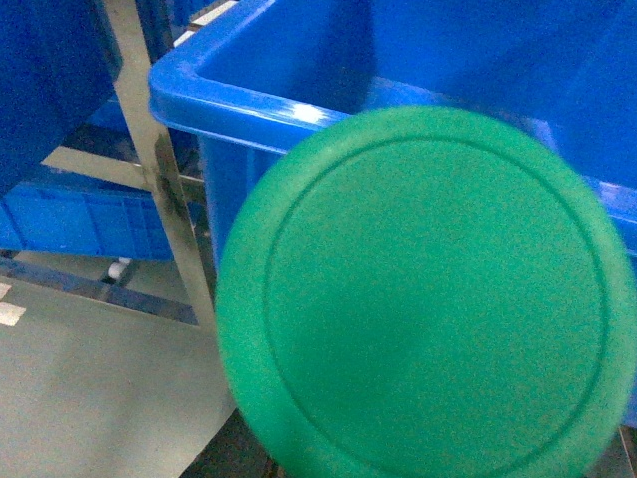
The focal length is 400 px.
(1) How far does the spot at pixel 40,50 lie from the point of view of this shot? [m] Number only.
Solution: 0.326
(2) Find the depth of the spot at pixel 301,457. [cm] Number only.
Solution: 7.4
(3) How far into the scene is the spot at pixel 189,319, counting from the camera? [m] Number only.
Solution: 0.752
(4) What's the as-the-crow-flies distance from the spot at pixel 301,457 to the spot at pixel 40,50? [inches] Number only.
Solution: 15.1
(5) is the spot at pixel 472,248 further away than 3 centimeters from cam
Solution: Yes
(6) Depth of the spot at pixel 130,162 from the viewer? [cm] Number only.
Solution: 40.4
